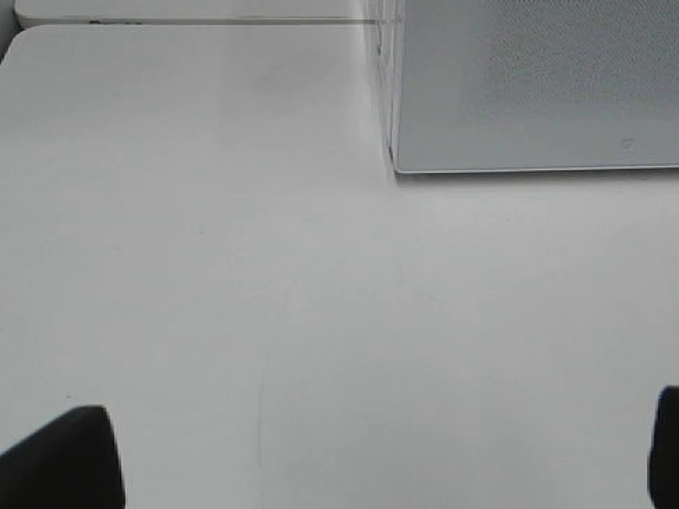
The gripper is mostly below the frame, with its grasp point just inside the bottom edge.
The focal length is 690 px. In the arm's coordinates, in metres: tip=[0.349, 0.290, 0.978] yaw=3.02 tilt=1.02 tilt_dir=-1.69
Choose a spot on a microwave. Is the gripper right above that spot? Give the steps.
Microwave: at (614, 84)
Going straight down, the gripper lands: below the picture
Error right in the picture ≈ 0.161 m
Error up in the picture ≈ 0.366 m
Picture right, in the arm's axes = (cos(yaw), sin(yaw)) = (cos(3.02), sin(3.02)) = (-0.993, 0.121)
Picture up, in the arm's axes = (-sin(yaw), cos(yaw)) = (-0.121, -0.993)
Move = error right × picture right + error up × picture up = 0.161 × (-0.993, 0.121) + 0.366 × (-0.121, -0.993) = (-0.204, -0.344) m
Goal = tip + move = (0.349, 0.290) + (-0.204, -0.344) = (0.145, -0.054) m
Length of the move = √((-0.204)² + (-0.344)²) = 0.400 m
Lined up (within 0.02 m)? 0.400 ≥ 0.02, so no
